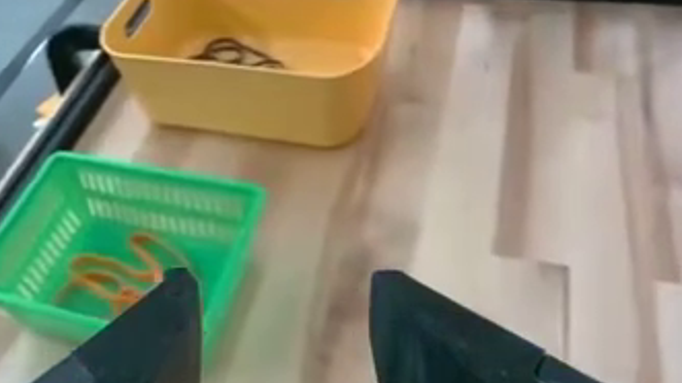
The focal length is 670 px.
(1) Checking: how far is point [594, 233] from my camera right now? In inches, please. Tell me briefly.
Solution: About 17.1 in from the camera.
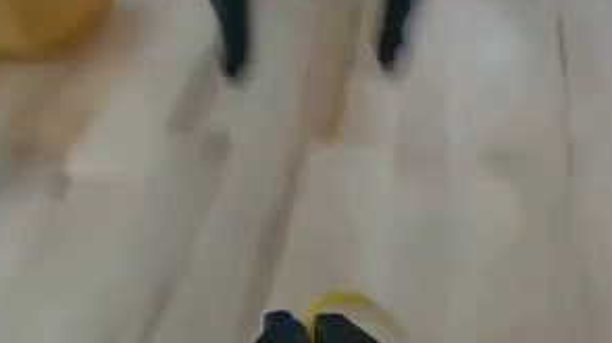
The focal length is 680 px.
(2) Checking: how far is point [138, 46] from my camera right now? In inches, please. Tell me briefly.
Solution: About 18.2 in from the camera.
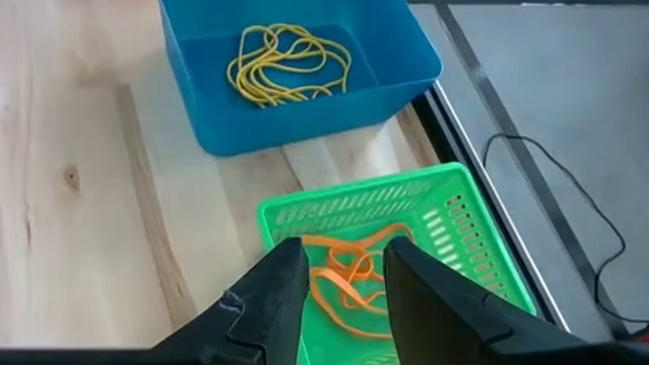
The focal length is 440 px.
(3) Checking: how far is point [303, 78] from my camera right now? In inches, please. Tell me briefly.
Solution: About 14.2 in from the camera.
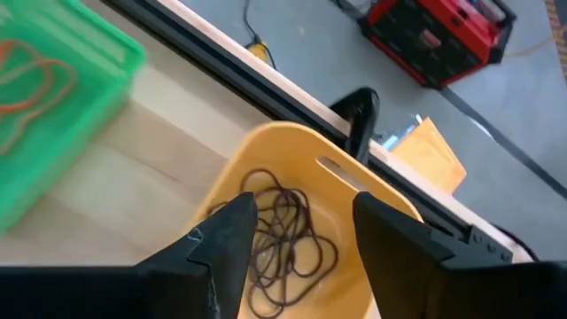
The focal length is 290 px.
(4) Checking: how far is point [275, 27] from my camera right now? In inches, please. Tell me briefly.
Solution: About 49.0 in from the camera.
